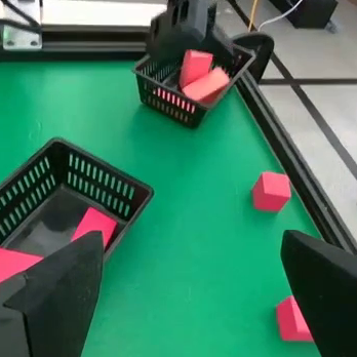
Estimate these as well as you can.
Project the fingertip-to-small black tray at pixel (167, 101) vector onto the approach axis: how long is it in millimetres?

Looks like 323 millimeters.

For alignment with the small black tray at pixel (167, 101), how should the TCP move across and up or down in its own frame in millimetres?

3 millimeters left and 10 millimeters up should do it.

